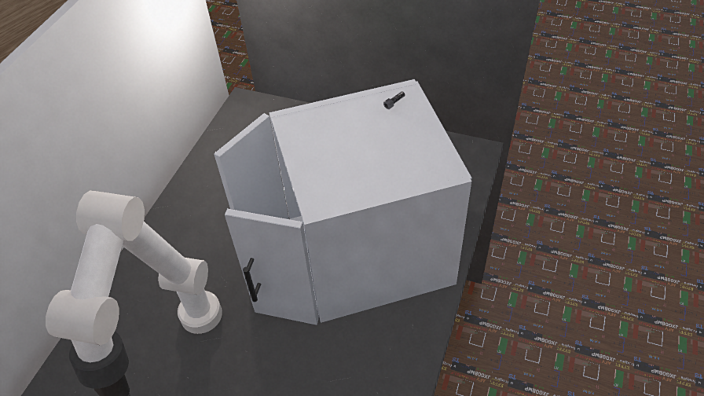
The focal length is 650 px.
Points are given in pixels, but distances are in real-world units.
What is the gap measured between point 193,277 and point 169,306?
0.706 feet

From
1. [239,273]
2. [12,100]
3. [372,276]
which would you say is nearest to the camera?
[12,100]

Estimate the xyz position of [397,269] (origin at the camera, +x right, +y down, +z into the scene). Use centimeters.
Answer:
(8.8, 13.8, 125.7)

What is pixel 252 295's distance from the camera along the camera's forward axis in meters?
1.22

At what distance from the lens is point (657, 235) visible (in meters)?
2.43

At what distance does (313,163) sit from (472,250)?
0.46 metres

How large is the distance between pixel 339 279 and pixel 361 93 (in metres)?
0.36

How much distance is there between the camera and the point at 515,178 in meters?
2.64

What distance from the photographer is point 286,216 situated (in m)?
1.48

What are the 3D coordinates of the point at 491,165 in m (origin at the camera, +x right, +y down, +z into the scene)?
(0.340, -0.079, 1.581)

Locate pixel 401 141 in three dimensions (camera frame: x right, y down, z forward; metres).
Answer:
(0.091, -0.103, 1.186)

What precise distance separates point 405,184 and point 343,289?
0.27 m

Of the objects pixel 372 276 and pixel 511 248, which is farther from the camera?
pixel 511 248

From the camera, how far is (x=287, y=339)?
130.4 cm

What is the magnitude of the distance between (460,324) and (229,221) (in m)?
1.33

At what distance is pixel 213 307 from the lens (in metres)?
1.32

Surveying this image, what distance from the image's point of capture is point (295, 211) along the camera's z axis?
1.47 m

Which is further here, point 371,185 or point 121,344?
point 371,185

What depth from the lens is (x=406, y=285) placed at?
1314 mm

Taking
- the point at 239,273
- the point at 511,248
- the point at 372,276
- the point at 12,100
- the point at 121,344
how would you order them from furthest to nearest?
the point at 511,248 → the point at 239,273 → the point at 372,276 → the point at 12,100 → the point at 121,344

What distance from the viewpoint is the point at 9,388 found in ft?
4.16

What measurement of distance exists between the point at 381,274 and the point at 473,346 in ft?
3.43
